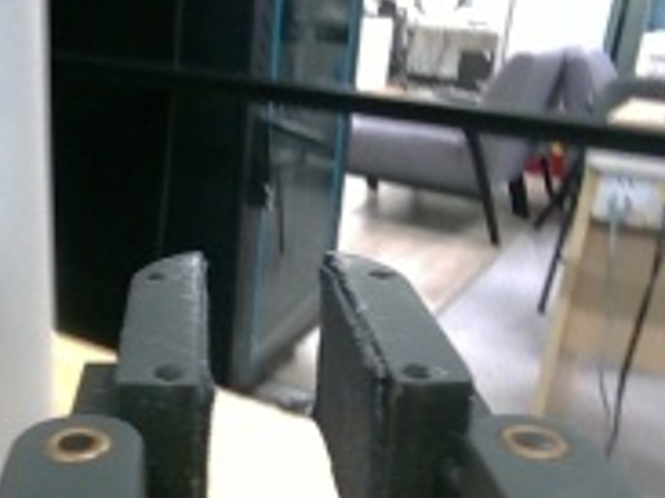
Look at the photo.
* **spatial distance the surface at (408, 49) to the surface at (52, 438) (feet):** 15.5
* **depth reading for the surface at (67, 38) (feet):** 4.5
* **front-most of the surface at (408, 49), the surface at (463, 412):** surface at (463, 412)
* **foreground pick, the surface at (503, 5) vs the surface at (655, 147):** surface at (655, 147)
* **the surface at (503, 5) ↔ the surface at (67, 38) distance (feet):** 11.2
* **the surface at (463, 412) → the surface at (655, 147) length (feet):** 3.5
